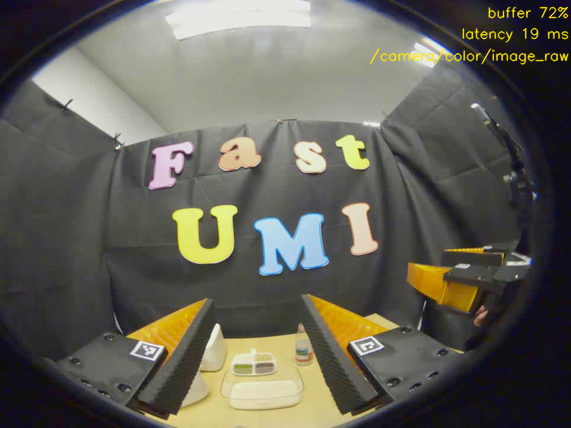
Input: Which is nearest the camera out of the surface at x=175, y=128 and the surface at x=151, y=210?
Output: surface at x=151, y=210
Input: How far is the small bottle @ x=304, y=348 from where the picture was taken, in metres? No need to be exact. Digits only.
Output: 0.50
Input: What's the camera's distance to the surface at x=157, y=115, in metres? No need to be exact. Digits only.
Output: 1.90
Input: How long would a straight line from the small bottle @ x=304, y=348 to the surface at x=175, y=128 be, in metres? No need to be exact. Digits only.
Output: 3.30
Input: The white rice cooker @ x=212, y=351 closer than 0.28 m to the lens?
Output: Nope
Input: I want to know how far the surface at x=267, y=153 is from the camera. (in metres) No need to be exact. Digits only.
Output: 1.13
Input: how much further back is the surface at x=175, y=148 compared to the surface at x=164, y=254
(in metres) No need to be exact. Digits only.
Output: 0.17
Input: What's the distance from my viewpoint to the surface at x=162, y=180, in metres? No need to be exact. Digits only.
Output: 0.99
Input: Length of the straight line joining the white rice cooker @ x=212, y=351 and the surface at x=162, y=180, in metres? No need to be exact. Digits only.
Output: 1.11
